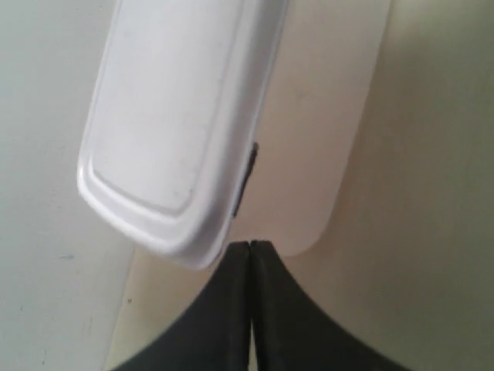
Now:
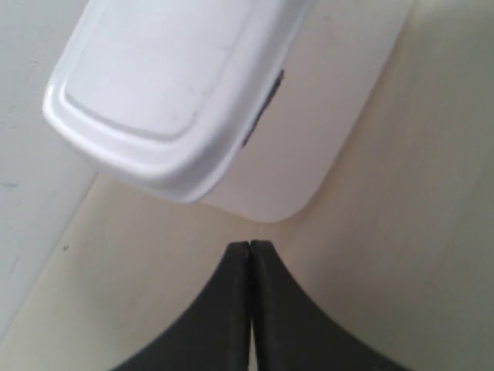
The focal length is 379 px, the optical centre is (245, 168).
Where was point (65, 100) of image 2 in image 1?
[94, 175]
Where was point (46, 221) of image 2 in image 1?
[107, 280]
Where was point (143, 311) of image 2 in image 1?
hidden
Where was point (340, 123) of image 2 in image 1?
[335, 135]
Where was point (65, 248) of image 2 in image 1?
[129, 301]
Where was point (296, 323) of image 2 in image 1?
on the gripper
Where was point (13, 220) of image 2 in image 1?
[79, 287]
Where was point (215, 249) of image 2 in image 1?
hidden
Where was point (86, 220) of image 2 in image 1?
[141, 272]
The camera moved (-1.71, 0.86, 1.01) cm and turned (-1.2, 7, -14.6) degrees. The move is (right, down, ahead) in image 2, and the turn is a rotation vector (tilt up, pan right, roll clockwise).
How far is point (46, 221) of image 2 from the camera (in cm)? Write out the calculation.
Match in image 1: (107, 280)
Lens distortion: small
Corrected for the turn = (107, 280) rotated by (1.2, -7, 14.6) degrees = (28, 231)
Disparity in x = 28 − 46 = -18 px
Pixels from centre = 28 − 245 = -217 px
Depth = (focal length × move right − pixels from centre × move ahead) ÷ disparity = (379 × (-1.71) − (-217) × 1.01) ÷ (-18) = (-648.09 − (-219.17)) ÷ (-18) = -428.92 ÷ (-18) = 23.8 cm
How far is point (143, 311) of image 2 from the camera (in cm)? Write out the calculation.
Match in image 1: hidden, so can't triangulate
Depth ≈ 18.3 cm
